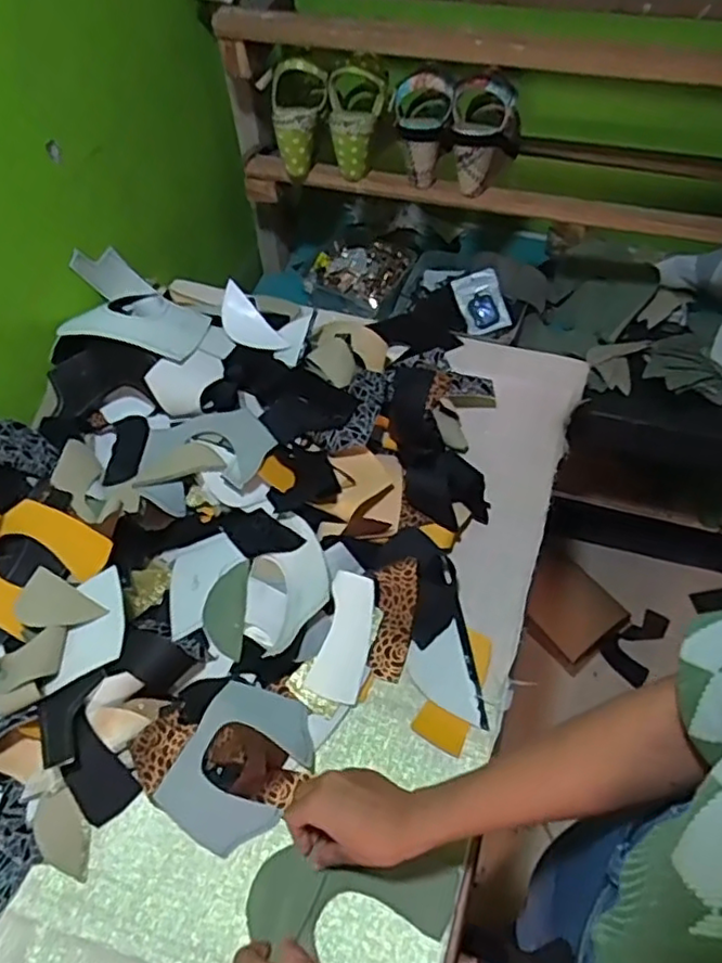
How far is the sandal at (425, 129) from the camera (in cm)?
91.7
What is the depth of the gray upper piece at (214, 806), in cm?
63.0
